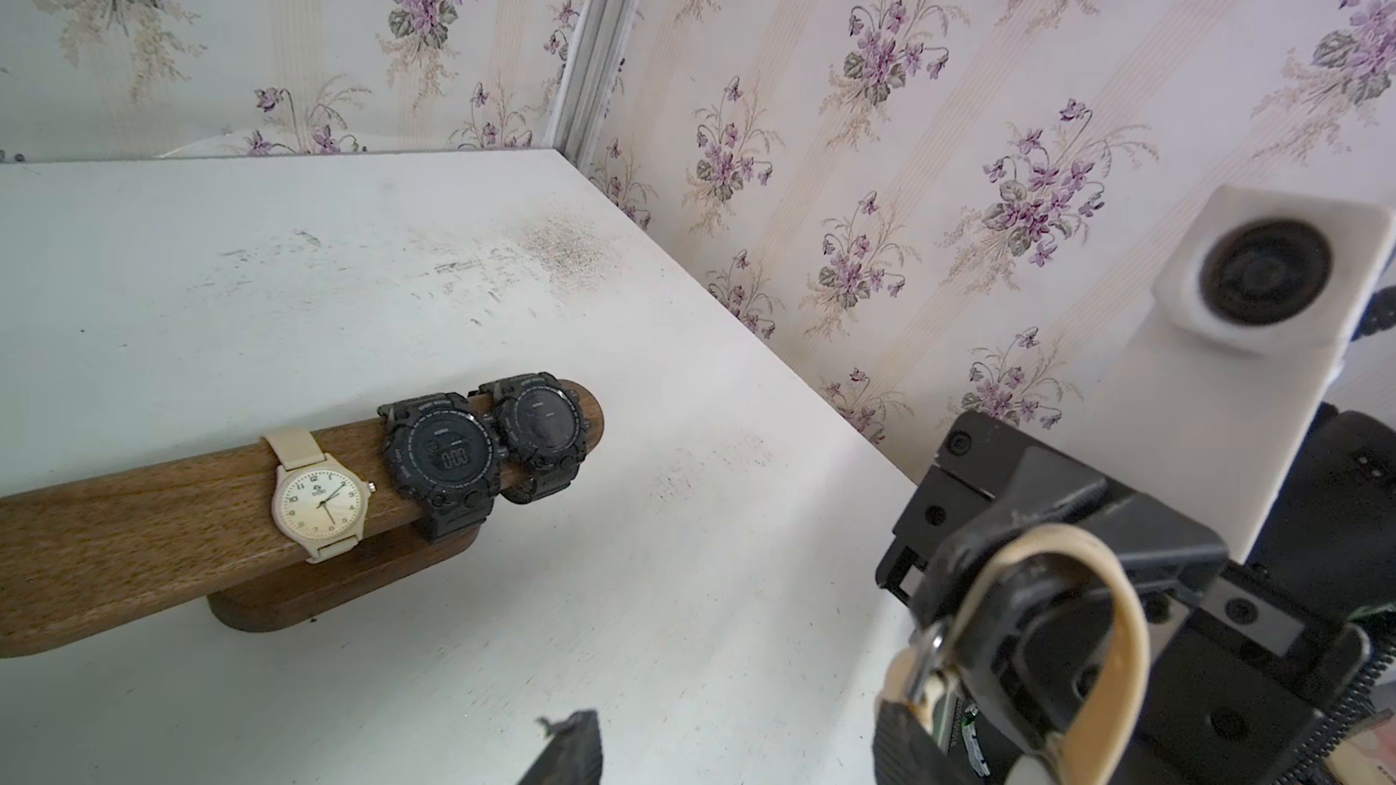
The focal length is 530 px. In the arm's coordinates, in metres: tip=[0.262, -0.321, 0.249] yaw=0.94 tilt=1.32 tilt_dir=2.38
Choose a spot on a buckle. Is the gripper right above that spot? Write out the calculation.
Buckle: pixel (923, 671)
Where the gripper would land: below the picture
Offset right in the picture ≈ 0.020 m
Offset up in the picture ≈ 0.005 m
Picture right, in the arm's axes = (cos(yaw), sin(yaw)) = (cos(0.94), sin(0.94)) = (0.590, 0.808)
Picture up, in the arm's axes = (-sin(yaw), cos(yaw)) = (-0.808, 0.590)
Move = offset right * picture right + offset up * picture up = 0.020 * (0.590, 0.808) + 0.005 * (-0.808, 0.590) = (0.008, 0.019) m
Goal = tip + move = (0.262, -0.321) + (0.008, 0.019) = (0.270, -0.302) m
Length of the move = sqrt(0.008^2 + 0.019^2) = 0.021 m
Lined up (within 0.02 m)? 0.021 >= 0.02, so no
